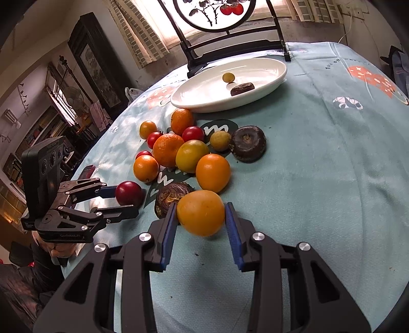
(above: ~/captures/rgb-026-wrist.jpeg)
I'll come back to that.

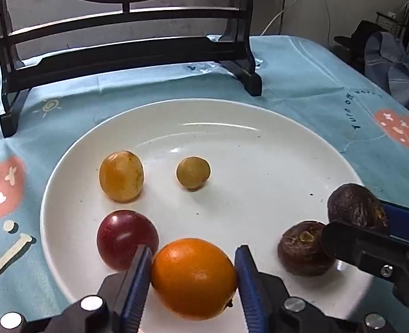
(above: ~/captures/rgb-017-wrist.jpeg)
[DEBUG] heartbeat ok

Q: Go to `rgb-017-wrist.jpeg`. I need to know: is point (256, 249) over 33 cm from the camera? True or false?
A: False.
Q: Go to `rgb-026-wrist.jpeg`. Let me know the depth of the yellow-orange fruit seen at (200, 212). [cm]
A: 11
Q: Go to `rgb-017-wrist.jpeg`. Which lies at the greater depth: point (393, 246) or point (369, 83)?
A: point (369, 83)
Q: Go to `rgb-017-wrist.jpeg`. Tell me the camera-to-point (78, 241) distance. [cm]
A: 17
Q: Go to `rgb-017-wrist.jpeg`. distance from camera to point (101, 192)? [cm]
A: 22
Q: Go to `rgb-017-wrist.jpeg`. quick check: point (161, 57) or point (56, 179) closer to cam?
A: point (56, 179)
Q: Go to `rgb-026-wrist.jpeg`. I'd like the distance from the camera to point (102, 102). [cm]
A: 162
